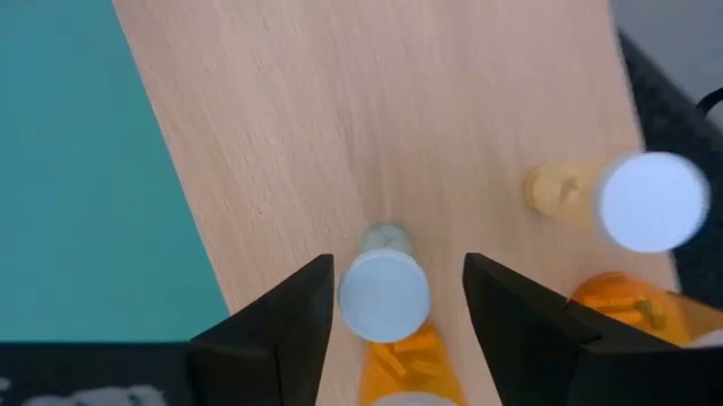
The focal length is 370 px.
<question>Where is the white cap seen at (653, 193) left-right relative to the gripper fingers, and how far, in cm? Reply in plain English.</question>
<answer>The lateral shift required before the jaws line up with the white cap seen at (653, 193) is 6.4 cm to the right.</answer>
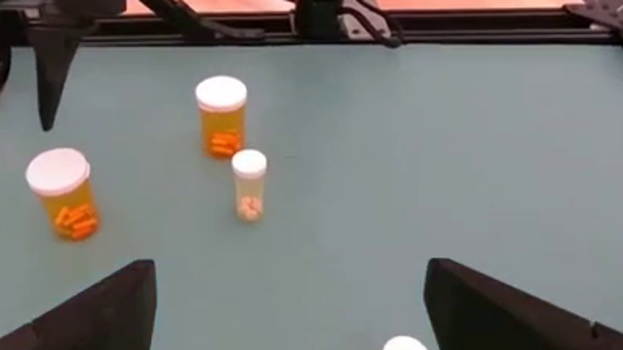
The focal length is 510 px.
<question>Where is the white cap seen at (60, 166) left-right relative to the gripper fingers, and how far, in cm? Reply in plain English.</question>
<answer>The lateral shift required before the jaws line up with the white cap seen at (60, 166) is 14.9 cm to the left.</answer>
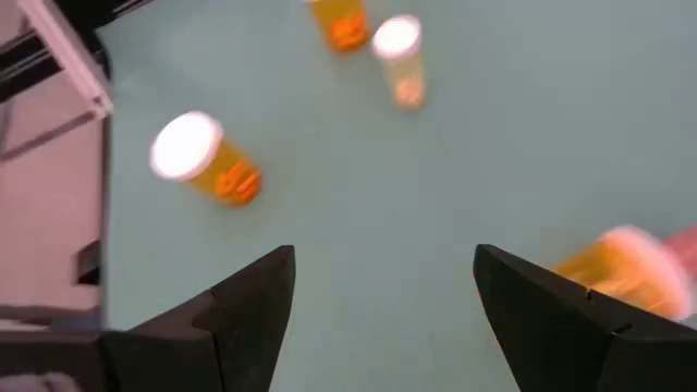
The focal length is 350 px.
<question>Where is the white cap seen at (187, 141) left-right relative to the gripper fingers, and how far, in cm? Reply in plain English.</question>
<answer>The lateral shift required before the jaws line up with the white cap seen at (187, 141) is 11.4 cm to the left.</answer>
